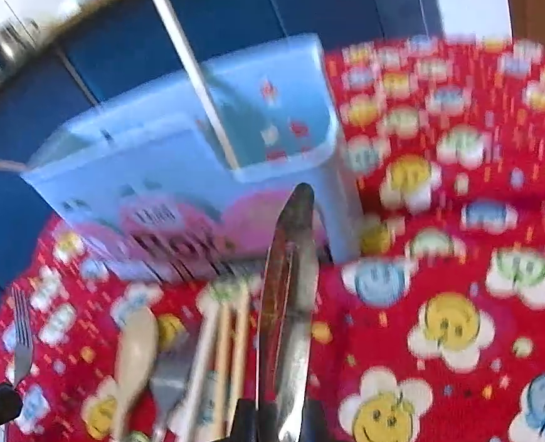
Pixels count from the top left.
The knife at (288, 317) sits 113 mm from the camera.
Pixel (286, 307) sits 114 mm from the camera.
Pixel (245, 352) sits 179 mm from the camera.
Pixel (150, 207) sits 197 mm from the camera.
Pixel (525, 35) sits 1014 mm from the camera.
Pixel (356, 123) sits 303 mm from the camera.
